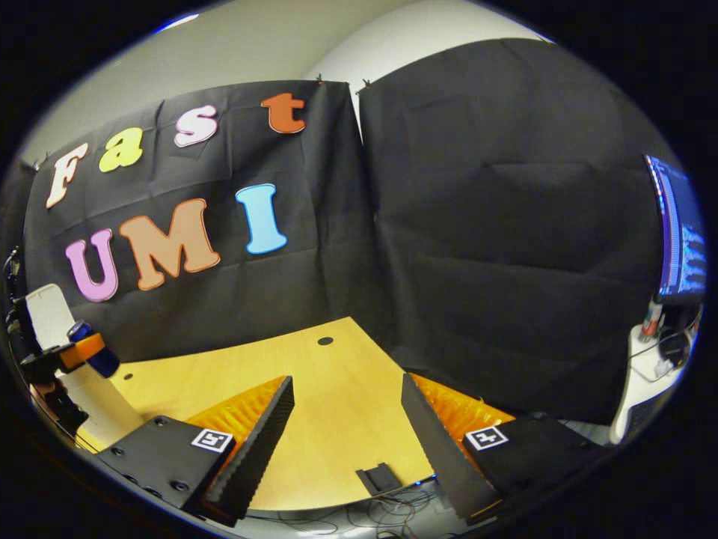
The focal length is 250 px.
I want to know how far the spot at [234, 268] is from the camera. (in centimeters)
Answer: 87.2 cm
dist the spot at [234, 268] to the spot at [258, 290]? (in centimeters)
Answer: 13.9 cm
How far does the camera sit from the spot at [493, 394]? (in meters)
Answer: 0.763 m
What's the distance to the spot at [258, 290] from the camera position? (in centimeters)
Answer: 92.4 cm
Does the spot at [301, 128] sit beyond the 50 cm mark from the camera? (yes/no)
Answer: yes
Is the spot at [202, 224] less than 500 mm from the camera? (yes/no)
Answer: no
